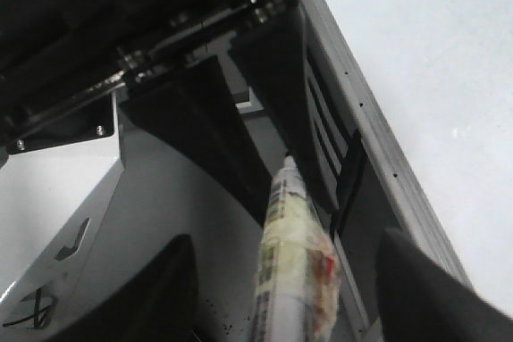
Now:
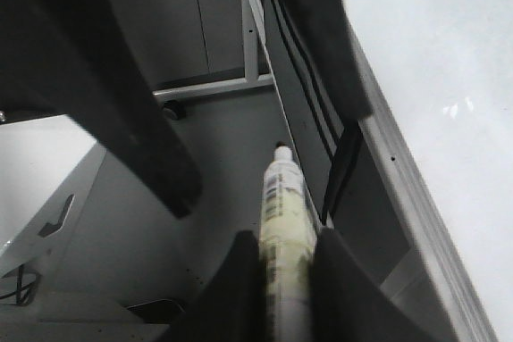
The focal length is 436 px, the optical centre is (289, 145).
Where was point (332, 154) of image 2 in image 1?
[338, 172]
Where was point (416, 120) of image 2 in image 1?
[416, 139]
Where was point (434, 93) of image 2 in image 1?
[432, 113]
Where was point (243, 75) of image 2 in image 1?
[248, 99]
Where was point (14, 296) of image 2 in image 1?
[32, 320]
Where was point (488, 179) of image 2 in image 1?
[485, 191]
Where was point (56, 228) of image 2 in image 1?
[72, 251]
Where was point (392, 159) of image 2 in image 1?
[395, 175]
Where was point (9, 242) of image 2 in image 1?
[28, 265]
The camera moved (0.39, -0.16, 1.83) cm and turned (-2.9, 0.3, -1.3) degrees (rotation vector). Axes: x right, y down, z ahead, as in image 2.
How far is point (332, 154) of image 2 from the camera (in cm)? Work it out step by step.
Same point in image 1: (338, 172)
Lens distortion: small
Corrected for the turn = (338, 172) rotated by (2.9, -0.3, 1.3) degrees = (335, 151)
Parallax in x = 335 - 332 = 3 px, too small to triangulate
Estimated depth ≈ 51.5 cm
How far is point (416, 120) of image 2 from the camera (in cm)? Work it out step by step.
Same point in image 1: (416, 139)
Lens distortion: small
Corrected for the turn = (416, 139) rotated by (2.9, -0.3, 1.3) degrees = (414, 120)
Parallax in x = 414 - 416 = -2 px, too small to triangulate
Estimated depth ≈ 27.8 cm
